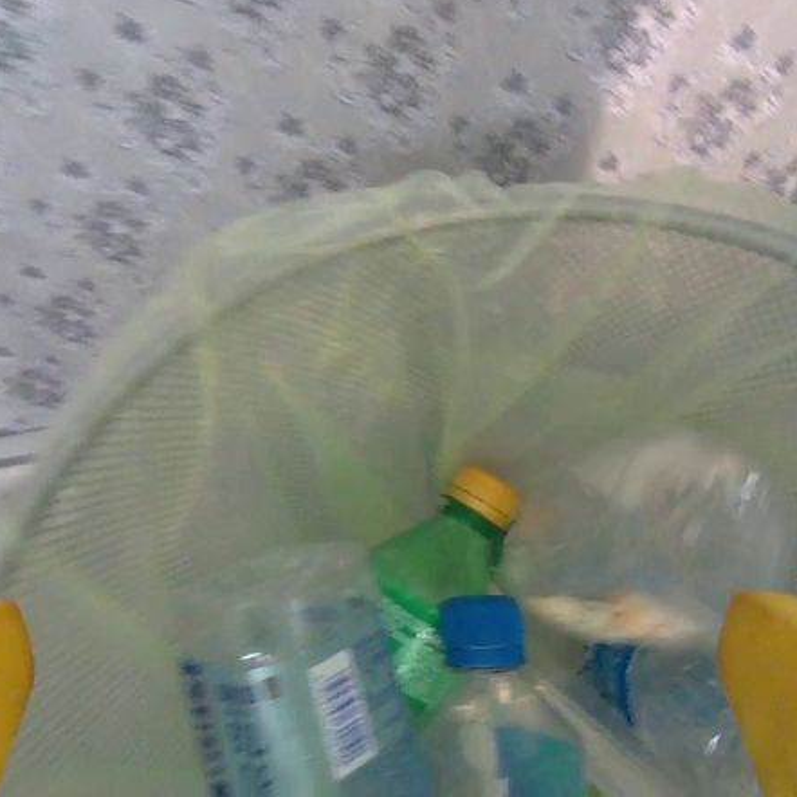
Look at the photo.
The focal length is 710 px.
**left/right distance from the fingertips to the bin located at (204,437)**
My estimate is 5.0 centimetres left.

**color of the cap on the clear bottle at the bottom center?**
Blue

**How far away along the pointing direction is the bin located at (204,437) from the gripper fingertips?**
11.3 centimetres forward.

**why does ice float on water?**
Water expands as it freezes, so ice is less dense than the liquid.

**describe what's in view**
Looking down into a mesh bin with a pale green liner holding several plastic bottles and other clear plastic, next to a floral-patterned surface, with yellow gripper tips at the lower edges.

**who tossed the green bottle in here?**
The photo doesn't show who put it there, so I can't tell.

